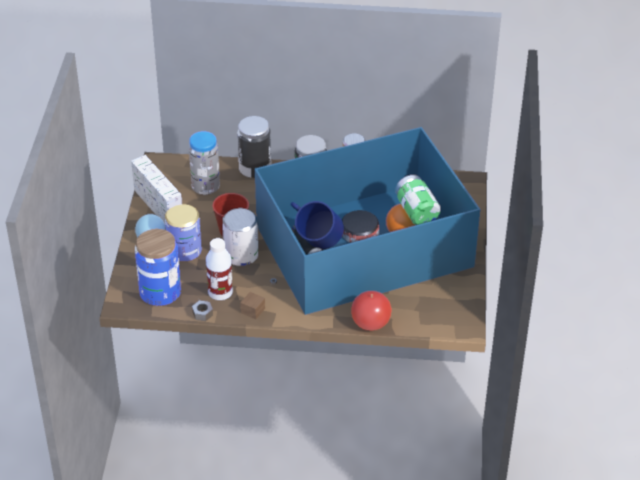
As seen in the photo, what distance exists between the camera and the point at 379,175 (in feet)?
11.182

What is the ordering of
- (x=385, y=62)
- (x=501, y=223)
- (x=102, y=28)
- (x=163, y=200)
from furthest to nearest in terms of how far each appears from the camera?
(x=102, y=28)
(x=501, y=223)
(x=385, y=62)
(x=163, y=200)

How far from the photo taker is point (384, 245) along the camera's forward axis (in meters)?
3.120

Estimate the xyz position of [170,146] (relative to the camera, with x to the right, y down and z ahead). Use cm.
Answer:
(-38.8, -24.3, 387.5)

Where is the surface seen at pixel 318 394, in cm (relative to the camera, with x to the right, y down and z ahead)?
(-0.4, 44.0, 424.6)

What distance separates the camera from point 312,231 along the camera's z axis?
3244mm

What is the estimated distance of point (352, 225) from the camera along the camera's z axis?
3.318m

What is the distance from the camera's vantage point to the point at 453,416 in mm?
4189

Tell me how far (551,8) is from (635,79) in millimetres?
511

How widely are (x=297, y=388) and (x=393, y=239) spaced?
1239mm

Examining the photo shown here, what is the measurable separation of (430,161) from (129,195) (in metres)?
1.746

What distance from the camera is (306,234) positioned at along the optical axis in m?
3.246

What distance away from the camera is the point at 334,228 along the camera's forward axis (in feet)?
10.379

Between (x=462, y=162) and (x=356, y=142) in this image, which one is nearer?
(x=356, y=142)

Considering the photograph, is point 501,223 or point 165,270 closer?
point 165,270

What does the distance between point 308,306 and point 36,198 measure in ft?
2.018

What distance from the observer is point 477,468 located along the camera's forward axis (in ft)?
13.303
